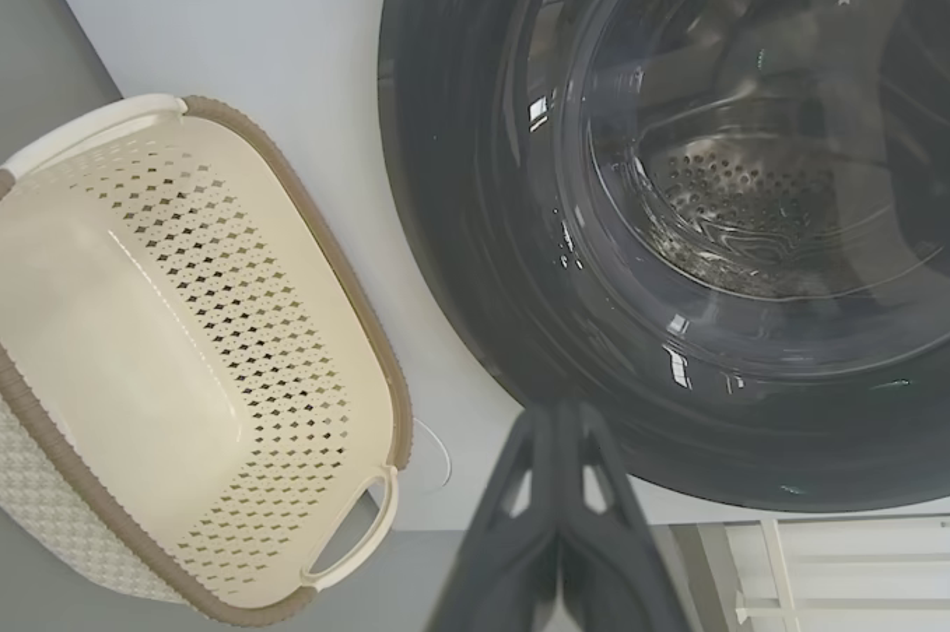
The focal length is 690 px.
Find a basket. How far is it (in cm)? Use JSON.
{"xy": [132, 348], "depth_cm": 46.4}
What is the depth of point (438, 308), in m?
0.493
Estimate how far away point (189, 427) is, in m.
0.492
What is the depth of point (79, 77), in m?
0.447
